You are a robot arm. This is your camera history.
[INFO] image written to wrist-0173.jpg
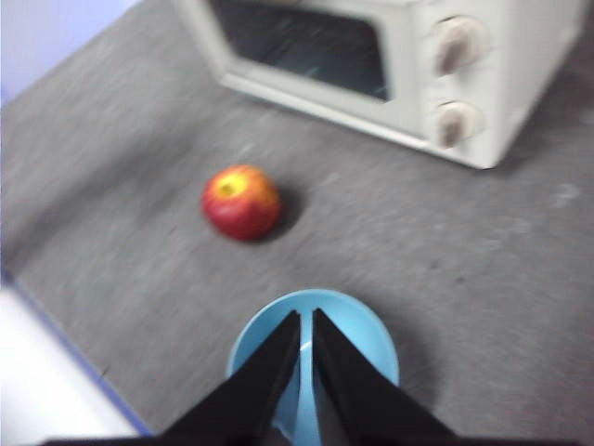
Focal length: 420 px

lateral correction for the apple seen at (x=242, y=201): left
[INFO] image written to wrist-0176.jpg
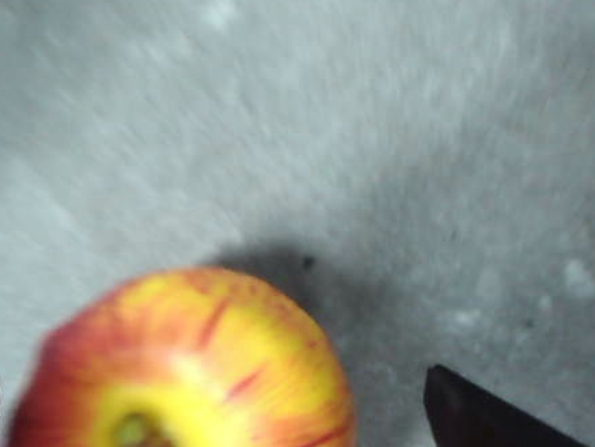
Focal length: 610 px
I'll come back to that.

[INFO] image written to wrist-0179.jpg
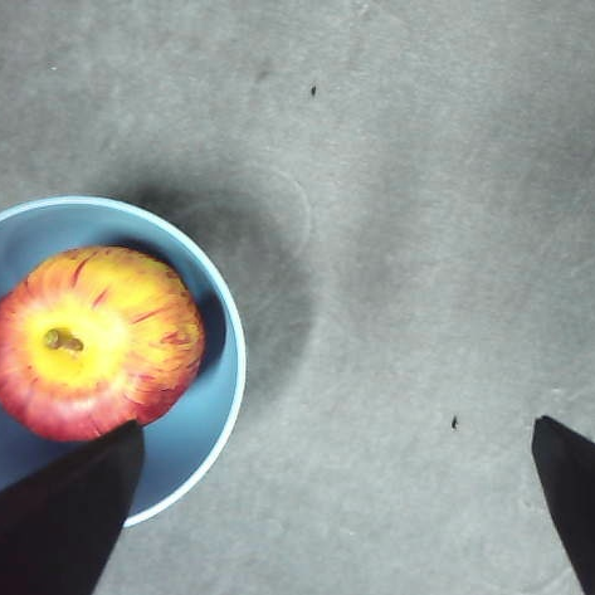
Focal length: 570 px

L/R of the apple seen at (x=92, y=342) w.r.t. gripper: left
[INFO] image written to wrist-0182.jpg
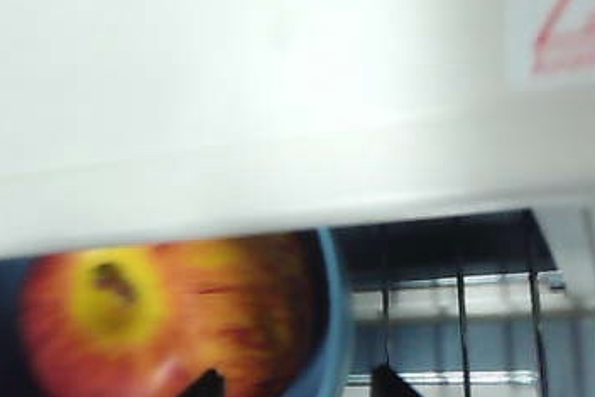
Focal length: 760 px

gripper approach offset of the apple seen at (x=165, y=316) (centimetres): 5
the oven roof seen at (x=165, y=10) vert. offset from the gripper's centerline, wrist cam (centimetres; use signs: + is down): -6
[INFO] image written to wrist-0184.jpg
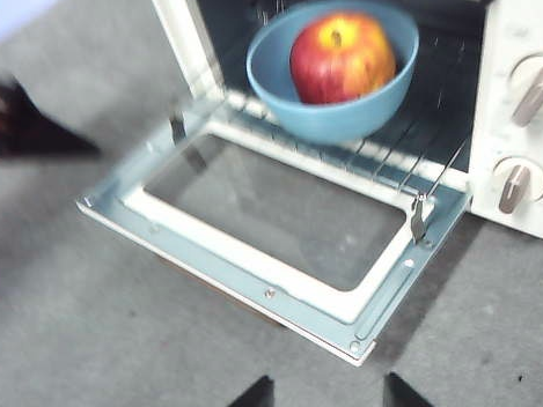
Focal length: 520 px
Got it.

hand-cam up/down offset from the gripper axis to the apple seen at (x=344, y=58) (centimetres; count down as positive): -8
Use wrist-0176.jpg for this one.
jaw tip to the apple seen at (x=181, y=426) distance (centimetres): 2
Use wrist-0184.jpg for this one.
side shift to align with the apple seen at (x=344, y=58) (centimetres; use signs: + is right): 1
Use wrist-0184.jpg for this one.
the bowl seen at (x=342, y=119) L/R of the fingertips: right
